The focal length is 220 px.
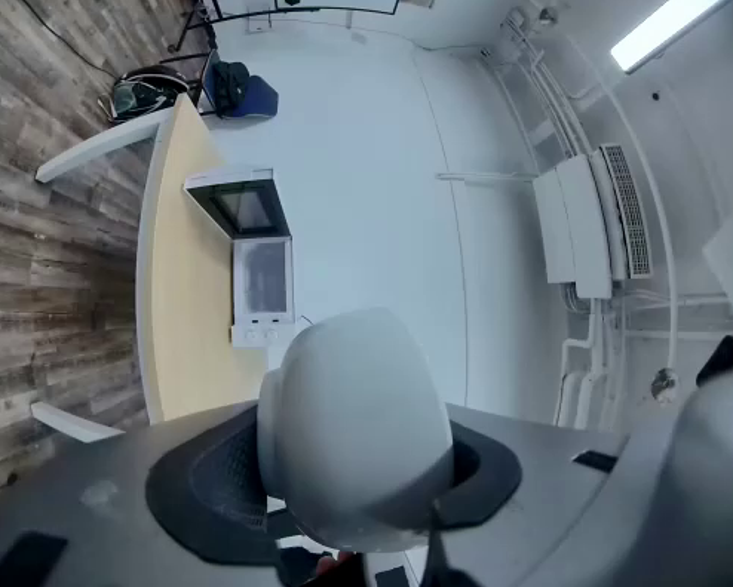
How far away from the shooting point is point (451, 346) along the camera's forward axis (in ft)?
4.895

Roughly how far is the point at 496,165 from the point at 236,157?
201.3 cm

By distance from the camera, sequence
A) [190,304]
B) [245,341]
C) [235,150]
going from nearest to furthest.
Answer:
1. [190,304]
2. [245,341]
3. [235,150]

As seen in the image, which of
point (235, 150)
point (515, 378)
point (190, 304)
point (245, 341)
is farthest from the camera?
point (515, 378)

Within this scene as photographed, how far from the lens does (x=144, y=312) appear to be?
307mm

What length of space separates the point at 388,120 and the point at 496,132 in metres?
1.051

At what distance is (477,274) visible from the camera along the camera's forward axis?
1554 mm

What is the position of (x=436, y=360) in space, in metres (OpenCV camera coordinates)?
(0.476, 0.449, 1.466)

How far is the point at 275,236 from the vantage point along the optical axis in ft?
2.441

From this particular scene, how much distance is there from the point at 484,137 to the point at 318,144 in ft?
4.675

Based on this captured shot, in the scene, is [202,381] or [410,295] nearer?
[202,381]

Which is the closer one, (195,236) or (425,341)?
(195,236)

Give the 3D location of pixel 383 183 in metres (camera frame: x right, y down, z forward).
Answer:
(0.128, -0.737, 1.414)

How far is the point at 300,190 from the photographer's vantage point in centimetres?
129.8

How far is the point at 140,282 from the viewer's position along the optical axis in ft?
1.006

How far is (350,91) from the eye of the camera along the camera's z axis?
1392 mm

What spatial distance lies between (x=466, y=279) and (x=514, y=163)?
47.95 inches

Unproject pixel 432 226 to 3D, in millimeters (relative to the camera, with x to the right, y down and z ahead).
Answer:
(453, -453, 1480)

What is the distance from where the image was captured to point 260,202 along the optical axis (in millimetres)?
524

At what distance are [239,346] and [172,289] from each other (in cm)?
35.3

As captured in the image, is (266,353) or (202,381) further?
(266,353)

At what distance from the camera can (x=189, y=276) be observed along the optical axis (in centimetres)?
44.7

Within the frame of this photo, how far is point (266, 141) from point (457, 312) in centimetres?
175.9
